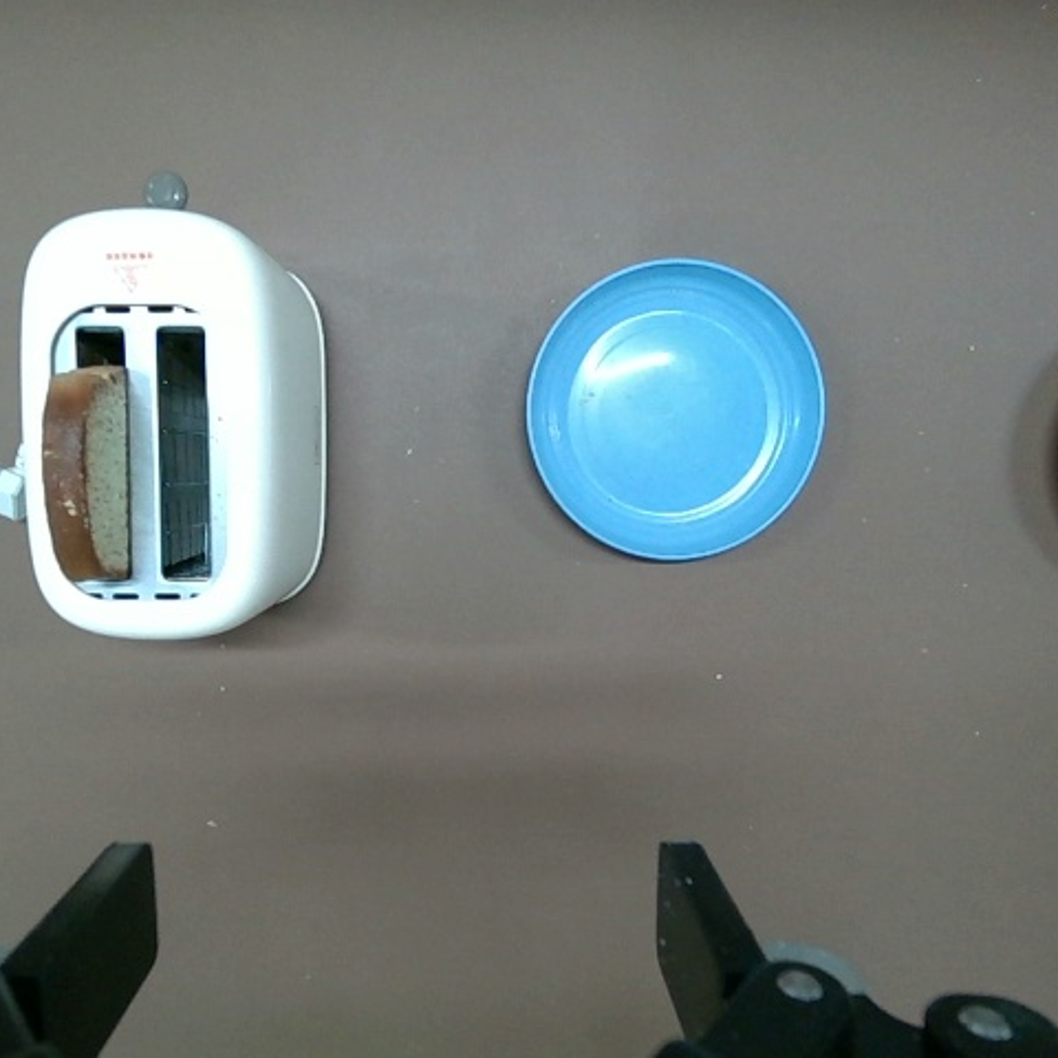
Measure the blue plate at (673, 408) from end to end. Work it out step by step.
Actual span ~ 19.7 cm
Edges: (675, 261), (675, 558)
Span in pixels = 558 - 261 = 297 px
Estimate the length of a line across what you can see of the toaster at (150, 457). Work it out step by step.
Actual span ~ 21.9 cm
Edges: (150, 206), (150, 638)
Span in pixels = 638 - 206 = 432 px
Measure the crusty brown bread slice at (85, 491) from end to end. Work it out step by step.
Actual span ~ 9.8 cm
Edges: (83, 369), (88, 578)
Span in pixels = sqrt((88 - 83)**2 + (578 - 369)**2) = 209 px
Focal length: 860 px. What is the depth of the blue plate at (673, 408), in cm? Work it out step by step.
Distance = focal length * actual span / span in pixels = 860 * 19.7 / 297 = 57.0 cm
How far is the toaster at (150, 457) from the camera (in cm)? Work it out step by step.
Distance = focal length * actual span / span in pixels = 860 * 21.9 / 432 = 43.6 cm
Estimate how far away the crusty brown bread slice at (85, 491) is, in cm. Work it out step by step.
Distance = focal length * actual span / span in pixels = 860 * 9.8 / 209 = 40.3 cm
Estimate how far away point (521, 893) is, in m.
0.62
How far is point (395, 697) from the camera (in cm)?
60.8
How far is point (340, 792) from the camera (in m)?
0.61
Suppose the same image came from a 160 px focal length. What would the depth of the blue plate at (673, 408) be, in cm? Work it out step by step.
Distance = focal length * actual span / span in pixels = 160 * 19.7 / 297 = 10.6 cm
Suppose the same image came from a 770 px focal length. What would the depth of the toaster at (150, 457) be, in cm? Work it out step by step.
Distance = focal length * actual span / span in pixels = 770 * 21.9 / 432 = 39.0 cm
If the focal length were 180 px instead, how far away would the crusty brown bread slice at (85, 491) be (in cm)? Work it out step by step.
Distance = focal length * actual span / span in pixels = 180 * 9.8 / 209 = 8.4 cm
